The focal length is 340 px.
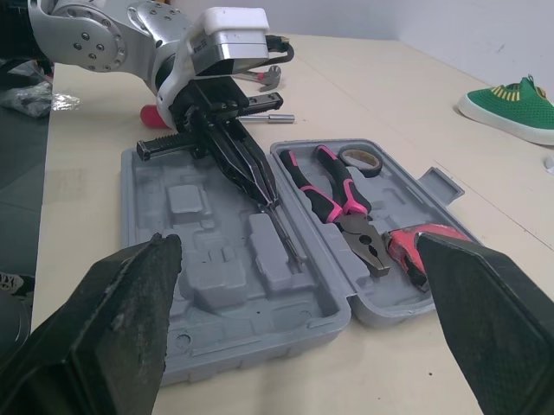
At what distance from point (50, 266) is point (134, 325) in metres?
0.182

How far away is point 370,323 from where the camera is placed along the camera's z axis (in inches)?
7.92

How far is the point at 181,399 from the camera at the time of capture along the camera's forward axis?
0.526ft

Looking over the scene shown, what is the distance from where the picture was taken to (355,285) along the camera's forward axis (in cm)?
20.7

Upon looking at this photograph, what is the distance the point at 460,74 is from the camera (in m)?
0.724

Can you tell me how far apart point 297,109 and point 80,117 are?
0.253 m

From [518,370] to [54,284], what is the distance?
22.4cm

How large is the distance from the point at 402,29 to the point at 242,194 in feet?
2.682

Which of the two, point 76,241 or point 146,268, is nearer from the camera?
point 146,268

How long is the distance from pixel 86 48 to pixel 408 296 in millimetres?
306

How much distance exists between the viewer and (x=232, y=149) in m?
0.251

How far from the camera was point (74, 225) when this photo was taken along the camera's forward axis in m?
0.236

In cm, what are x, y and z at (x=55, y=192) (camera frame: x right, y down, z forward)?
(-17.1, -1.2, 25.9)

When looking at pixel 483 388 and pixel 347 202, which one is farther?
pixel 347 202

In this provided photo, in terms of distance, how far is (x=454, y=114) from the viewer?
0.535 meters

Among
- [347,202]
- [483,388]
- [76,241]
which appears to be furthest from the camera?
[347,202]

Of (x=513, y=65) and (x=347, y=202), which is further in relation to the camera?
(x=513, y=65)

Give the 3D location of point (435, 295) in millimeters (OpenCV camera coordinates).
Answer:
(43, 24, 92)

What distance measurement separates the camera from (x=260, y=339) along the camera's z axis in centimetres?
17.1

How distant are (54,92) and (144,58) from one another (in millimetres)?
177

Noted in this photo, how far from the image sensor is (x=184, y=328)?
0.179 m

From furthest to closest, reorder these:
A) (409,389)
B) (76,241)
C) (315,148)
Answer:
(315,148) > (76,241) > (409,389)

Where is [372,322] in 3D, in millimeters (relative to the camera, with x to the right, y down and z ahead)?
(55, 67, 199)
